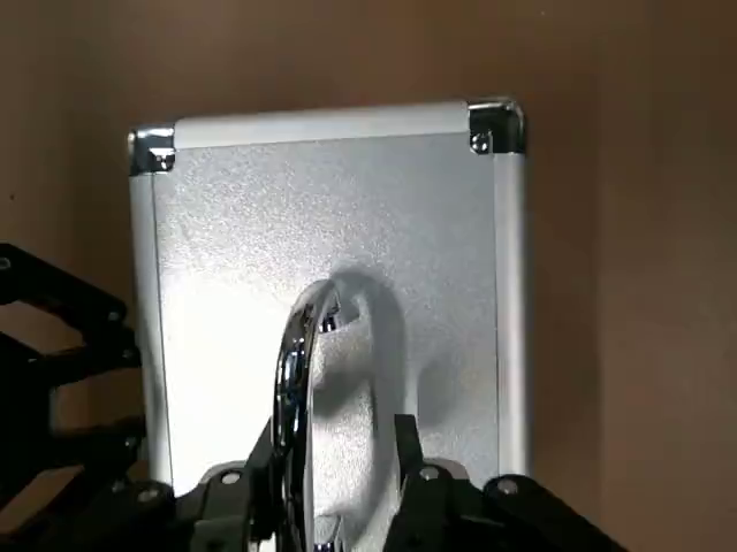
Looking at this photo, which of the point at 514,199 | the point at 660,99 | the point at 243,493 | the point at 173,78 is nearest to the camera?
the point at 243,493

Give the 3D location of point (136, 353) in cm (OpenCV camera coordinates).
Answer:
(-10.9, 3.5, 20.7)

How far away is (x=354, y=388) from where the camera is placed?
17.7 centimetres

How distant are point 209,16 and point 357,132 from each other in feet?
0.780

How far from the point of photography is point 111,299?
202 millimetres

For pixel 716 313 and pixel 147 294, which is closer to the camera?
pixel 147 294

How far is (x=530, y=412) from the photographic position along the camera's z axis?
17.8 centimetres

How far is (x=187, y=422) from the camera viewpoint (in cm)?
18.1

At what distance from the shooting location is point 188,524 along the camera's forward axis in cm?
9.0

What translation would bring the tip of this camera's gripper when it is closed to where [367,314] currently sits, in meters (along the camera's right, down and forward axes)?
(0.008, -0.040, 0.019)

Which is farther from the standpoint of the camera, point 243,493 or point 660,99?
point 660,99

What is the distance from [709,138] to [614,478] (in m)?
0.248

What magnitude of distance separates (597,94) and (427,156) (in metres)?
0.208

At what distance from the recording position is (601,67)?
11.98 inches

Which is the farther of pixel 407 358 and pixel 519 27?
pixel 519 27

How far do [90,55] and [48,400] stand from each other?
11.12 inches

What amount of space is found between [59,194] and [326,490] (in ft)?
1.033

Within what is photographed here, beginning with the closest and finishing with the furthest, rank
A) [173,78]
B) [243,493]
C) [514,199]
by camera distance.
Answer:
[243,493] < [514,199] < [173,78]

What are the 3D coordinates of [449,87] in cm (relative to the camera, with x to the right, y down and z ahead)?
(5.6, -13.4, 31.4)

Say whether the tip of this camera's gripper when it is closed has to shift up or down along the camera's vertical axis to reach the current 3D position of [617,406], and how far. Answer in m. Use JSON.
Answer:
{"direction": "down", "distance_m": 0.037}

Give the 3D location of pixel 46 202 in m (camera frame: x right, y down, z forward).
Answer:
(-0.251, -0.058, 0.344)

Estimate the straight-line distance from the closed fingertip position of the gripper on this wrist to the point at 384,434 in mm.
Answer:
27

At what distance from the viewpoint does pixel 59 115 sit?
339mm

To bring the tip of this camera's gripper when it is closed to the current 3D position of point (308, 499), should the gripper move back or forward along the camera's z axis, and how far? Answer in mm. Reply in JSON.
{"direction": "back", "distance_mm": 26}

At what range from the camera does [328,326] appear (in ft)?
0.565

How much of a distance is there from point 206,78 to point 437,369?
0.921 ft

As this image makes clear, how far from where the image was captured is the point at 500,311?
17.2 centimetres
